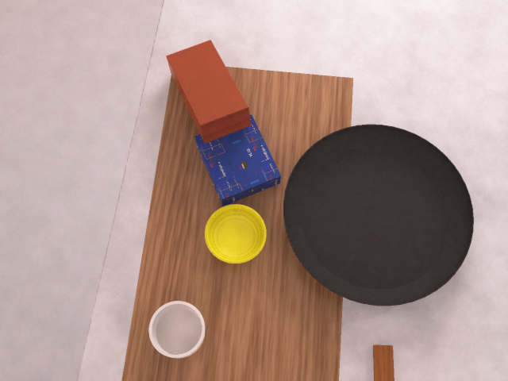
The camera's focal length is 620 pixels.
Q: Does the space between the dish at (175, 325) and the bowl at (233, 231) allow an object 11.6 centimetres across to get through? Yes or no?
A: no
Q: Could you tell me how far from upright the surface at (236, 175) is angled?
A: 90°
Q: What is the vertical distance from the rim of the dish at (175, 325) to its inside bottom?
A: 2.8 centimetres
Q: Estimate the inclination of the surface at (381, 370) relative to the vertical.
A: 90°
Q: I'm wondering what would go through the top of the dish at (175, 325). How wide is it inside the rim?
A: 6.6 centimetres
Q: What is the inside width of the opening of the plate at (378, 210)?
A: 26.4 centimetres
